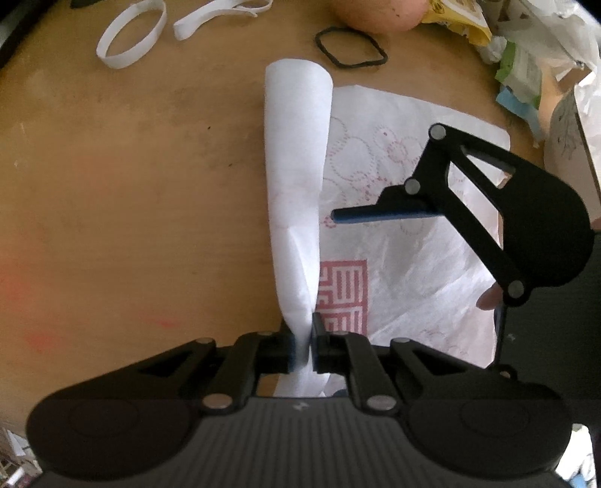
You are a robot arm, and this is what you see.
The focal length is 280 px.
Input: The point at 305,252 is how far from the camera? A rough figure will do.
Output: 0.16 m
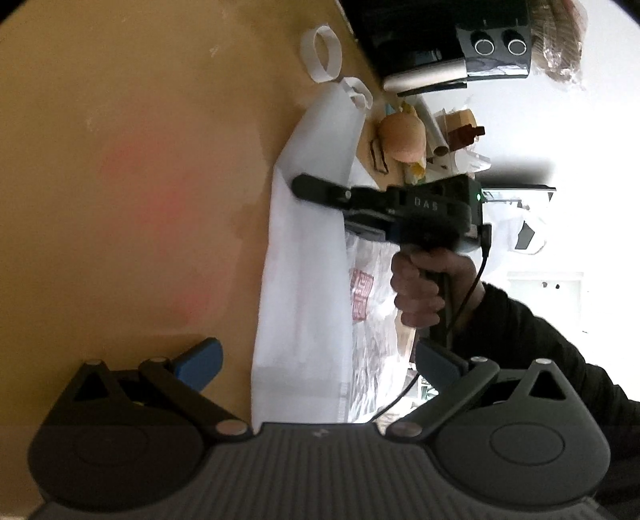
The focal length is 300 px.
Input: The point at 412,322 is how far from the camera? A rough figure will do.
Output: 0.28 m
